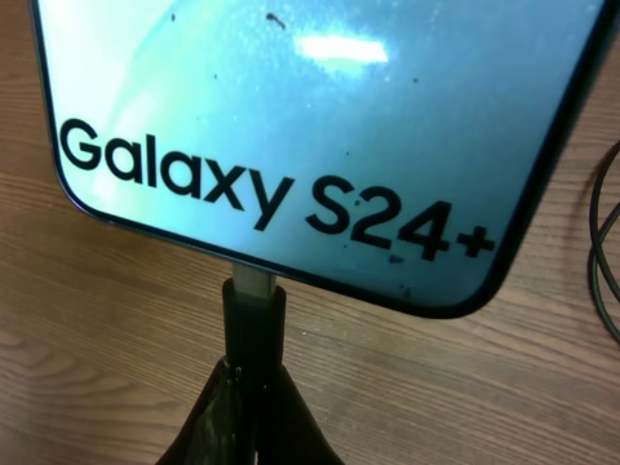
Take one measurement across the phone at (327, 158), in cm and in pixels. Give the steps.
Real span ~ 6.8 cm
Edges: (54, 158), (557, 158)
Apparent span = 557 - 54 = 503 px
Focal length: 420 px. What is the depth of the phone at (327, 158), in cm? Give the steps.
Depth = focal length * real span / apparent span = 420 * 6.8 / 503 = 5.7 cm
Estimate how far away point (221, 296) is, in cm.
37.0
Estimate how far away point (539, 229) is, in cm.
31.1
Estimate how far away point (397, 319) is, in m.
0.325
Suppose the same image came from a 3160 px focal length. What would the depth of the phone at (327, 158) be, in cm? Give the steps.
Depth = focal length * real span / apparent span = 3160 * 6.8 / 503 = 42.7 cm
